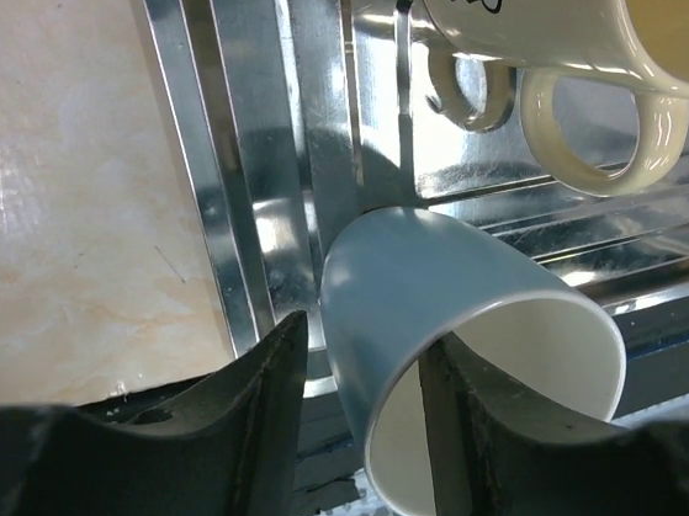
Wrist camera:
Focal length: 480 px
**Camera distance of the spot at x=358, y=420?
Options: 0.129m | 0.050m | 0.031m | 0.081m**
0.129m

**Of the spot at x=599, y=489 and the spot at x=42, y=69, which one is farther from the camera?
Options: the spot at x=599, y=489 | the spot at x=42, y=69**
the spot at x=42, y=69

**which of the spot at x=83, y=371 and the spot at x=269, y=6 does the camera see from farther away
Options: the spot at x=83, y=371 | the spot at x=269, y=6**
the spot at x=83, y=371

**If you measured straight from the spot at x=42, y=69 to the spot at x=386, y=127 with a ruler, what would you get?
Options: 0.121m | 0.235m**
0.121m

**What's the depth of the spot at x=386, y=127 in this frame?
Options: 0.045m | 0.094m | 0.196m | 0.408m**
0.196m

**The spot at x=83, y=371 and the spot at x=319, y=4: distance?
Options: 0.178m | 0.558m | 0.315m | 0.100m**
0.178m

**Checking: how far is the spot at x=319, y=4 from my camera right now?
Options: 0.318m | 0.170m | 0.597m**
0.170m

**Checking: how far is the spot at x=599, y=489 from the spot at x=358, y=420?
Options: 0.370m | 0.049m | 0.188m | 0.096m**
0.096m

